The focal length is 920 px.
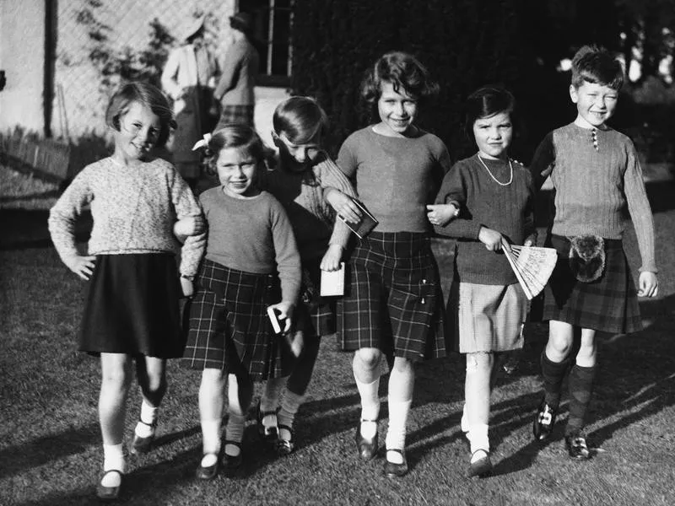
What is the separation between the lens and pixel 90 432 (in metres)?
3.86

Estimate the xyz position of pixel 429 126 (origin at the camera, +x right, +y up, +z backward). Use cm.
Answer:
(82, 113, -820)

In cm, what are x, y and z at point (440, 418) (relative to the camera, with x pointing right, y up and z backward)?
(48, -77, -430)

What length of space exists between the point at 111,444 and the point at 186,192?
3.14ft

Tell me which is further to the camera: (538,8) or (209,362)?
(538,8)

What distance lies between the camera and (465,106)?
385 cm

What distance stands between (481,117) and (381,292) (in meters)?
0.79

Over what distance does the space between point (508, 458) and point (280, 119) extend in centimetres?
169

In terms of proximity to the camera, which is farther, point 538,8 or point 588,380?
point 538,8

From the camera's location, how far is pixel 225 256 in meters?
3.45

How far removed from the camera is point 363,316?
3.58 m

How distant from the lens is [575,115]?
537 inches

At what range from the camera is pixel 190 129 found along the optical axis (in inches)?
372

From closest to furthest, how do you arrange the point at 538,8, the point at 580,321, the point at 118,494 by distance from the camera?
1. the point at 118,494
2. the point at 580,321
3. the point at 538,8

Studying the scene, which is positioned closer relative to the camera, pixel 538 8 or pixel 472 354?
pixel 472 354

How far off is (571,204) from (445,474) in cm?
124

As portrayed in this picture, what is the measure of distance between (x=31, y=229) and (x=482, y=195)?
5661 mm

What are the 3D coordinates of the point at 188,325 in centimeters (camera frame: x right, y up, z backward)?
(-56, -27, -348)

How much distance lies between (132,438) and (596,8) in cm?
1241

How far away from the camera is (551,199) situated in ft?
13.3

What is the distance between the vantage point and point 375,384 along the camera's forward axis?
3.72 m

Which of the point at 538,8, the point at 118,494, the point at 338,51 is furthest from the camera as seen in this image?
the point at 538,8

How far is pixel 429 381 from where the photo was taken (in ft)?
16.0
